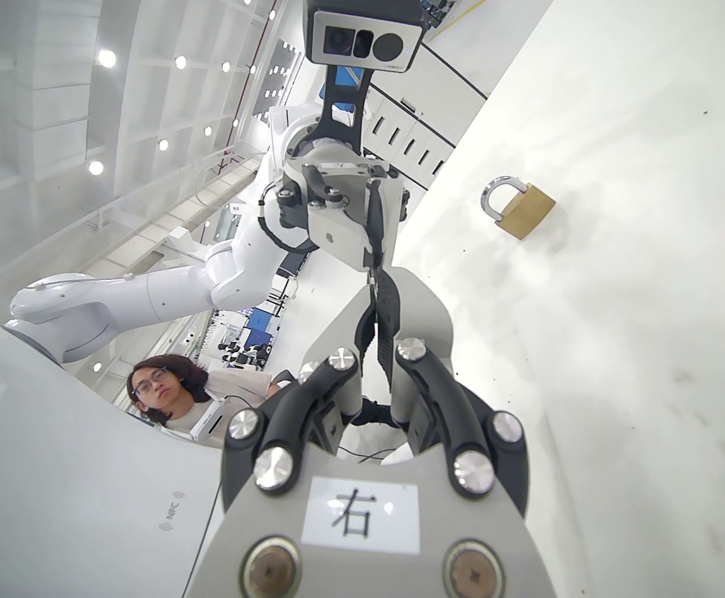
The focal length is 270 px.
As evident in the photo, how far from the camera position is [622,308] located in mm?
153

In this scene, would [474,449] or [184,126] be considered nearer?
[474,449]

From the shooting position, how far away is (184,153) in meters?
4.540

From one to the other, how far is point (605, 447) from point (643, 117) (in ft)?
0.748

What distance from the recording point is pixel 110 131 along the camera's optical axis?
306.8 cm

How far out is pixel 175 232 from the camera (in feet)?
14.801

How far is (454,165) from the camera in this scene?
0.449 metres

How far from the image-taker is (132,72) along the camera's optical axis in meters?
2.910

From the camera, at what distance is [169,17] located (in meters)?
2.920

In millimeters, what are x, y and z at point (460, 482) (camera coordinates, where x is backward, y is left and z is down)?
(-52, -19, 40)

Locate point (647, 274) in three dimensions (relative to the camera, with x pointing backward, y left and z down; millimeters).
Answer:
(-148, -164, -5)

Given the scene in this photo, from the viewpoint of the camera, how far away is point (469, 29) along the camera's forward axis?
3.018 meters

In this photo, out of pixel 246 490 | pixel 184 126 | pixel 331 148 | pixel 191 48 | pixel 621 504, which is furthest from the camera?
pixel 184 126

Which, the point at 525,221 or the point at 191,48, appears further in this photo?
the point at 191,48

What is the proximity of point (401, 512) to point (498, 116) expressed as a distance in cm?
47.3

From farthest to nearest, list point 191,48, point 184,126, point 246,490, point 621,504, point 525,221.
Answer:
point 184,126, point 191,48, point 525,221, point 621,504, point 246,490

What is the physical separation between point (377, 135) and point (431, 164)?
0.439m

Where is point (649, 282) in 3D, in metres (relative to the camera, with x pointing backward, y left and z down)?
(-0.144, -0.162, 0.000)

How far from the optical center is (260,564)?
4.2cm

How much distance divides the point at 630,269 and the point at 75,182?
478.7 cm

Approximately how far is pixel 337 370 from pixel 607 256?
19.6 centimetres

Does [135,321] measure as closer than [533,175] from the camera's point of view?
No

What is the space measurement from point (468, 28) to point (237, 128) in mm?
4228
